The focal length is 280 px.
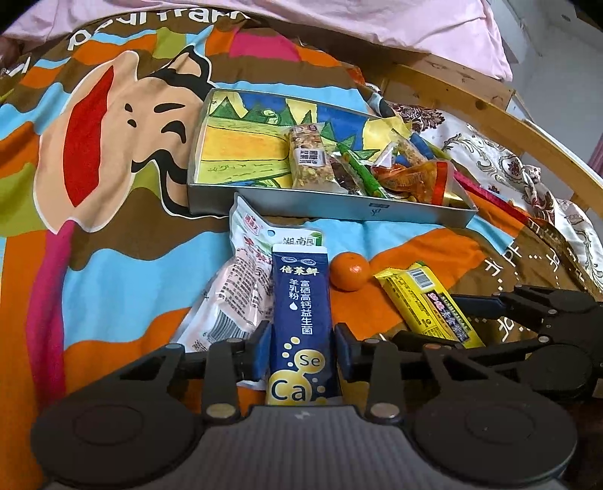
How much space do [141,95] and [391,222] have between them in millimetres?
352

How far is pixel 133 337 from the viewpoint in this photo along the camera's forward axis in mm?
125

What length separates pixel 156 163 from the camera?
0.225m

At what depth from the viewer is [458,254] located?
0.268m

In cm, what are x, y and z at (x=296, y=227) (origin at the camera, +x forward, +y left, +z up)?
(25.1, 0.7, 3.1)

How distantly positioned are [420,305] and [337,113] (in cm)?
36.5

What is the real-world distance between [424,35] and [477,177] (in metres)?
0.469

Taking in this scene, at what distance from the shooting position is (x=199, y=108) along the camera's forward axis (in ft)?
1.087

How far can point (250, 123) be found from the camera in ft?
1.182

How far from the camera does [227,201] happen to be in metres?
0.232

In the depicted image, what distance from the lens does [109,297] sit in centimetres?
13.1

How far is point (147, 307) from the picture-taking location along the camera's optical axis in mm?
145

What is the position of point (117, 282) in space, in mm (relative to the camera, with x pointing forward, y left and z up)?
(141, 112, -12)

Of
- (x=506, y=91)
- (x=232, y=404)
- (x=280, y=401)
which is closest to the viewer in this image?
(x=232, y=404)

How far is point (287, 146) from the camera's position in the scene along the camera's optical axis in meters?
0.347

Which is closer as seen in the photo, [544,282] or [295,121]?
[544,282]

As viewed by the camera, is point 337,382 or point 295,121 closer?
point 337,382

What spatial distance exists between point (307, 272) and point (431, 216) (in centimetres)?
19.9

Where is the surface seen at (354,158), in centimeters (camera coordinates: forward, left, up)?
(33.8, -6.5, 13.4)

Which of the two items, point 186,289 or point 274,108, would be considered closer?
point 186,289

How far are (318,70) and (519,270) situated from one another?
0.501 metres

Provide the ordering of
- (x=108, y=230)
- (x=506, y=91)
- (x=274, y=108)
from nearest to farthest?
(x=108, y=230) < (x=274, y=108) < (x=506, y=91)

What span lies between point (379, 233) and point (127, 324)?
0.785ft
